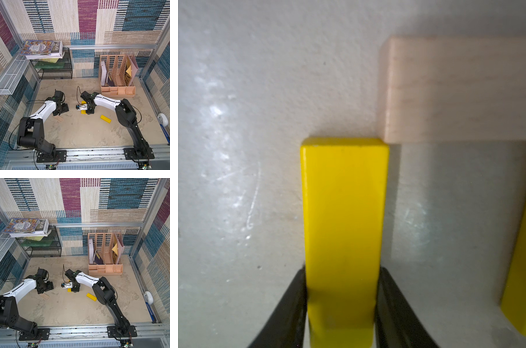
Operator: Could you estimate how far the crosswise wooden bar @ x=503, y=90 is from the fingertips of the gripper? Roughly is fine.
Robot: 10 centimetres
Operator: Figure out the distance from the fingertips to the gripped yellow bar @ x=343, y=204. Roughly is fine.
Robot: 5 centimetres
